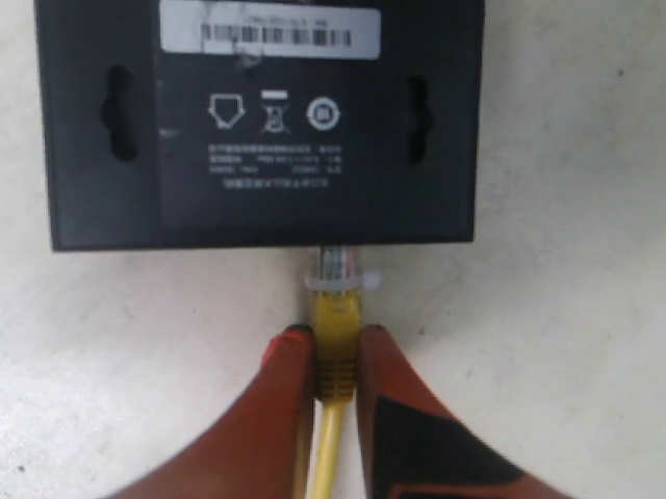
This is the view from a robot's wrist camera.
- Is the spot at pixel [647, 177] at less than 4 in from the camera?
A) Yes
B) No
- B)
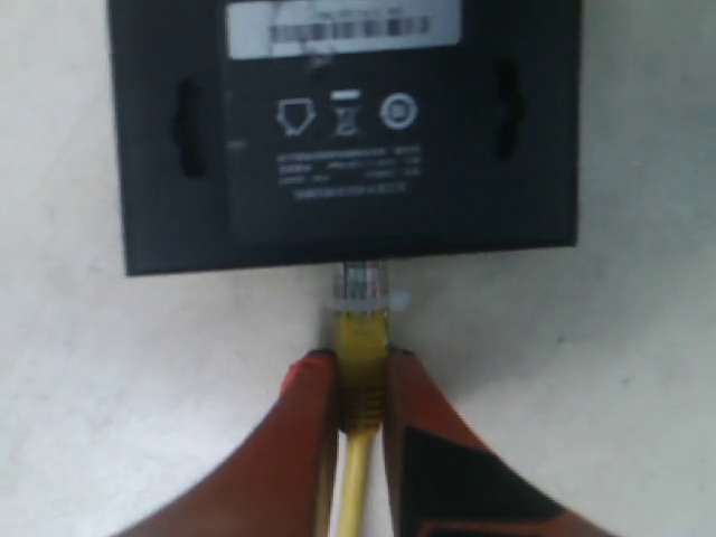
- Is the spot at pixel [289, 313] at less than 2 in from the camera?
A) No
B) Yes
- A)
